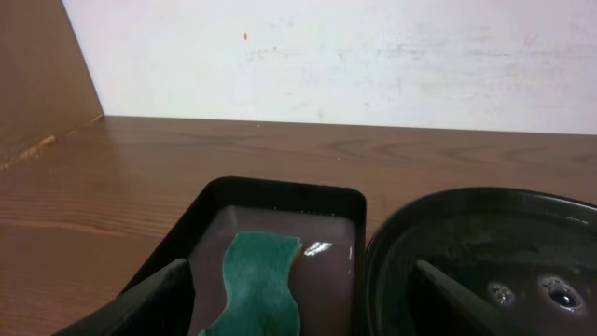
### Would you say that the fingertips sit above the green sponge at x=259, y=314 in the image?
Yes.

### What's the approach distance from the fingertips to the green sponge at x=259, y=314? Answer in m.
0.088 m or so.

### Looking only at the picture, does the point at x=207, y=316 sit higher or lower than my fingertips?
In the picture, the point at x=207, y=316 appears lower than the fingertips.

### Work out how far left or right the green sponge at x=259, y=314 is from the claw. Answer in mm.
Should be 31 mm to the left.

